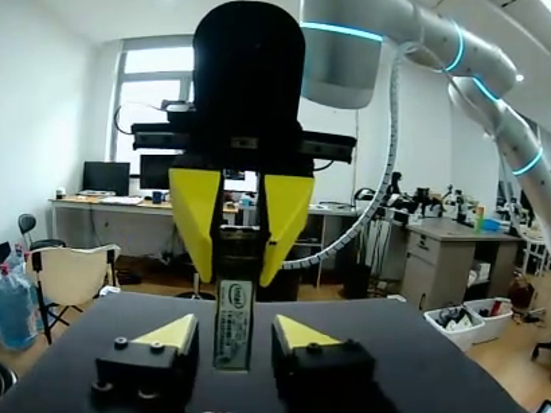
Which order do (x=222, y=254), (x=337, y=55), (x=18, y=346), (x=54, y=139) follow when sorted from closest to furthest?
(x=222, y=254), (x=337, y=55), (x=18, y=346), (x=54, y=139)

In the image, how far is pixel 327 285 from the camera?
8.907 ft

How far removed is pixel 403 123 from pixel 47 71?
371.5 cm

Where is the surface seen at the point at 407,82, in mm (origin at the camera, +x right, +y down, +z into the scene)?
(1597, -1429, 2839)

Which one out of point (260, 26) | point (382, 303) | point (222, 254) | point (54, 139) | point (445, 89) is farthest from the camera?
point (445, 89)

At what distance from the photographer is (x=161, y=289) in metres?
2.255

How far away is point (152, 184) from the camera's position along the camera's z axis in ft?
8.268

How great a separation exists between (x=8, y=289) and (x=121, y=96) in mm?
2570

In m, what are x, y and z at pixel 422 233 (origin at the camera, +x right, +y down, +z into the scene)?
(1.038, 0.179, 1.787)

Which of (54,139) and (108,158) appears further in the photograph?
(108,158)

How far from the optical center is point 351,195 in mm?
2995

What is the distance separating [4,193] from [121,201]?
3.564 feet

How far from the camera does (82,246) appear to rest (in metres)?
2.570

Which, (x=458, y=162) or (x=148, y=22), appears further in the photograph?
(x=458, y=162)

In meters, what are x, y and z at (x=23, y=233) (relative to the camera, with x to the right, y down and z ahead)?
(-1.857, 0.196, 1.477)

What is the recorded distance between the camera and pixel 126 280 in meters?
2.318

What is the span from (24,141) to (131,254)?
164.9 centimetres

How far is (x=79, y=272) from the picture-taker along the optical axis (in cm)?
105.4

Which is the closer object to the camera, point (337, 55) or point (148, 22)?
point (337, 55)

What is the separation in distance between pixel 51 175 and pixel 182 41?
2023mm

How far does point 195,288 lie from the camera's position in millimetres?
2253

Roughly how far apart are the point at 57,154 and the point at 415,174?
12.495 feet

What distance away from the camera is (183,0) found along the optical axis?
192.4 cm
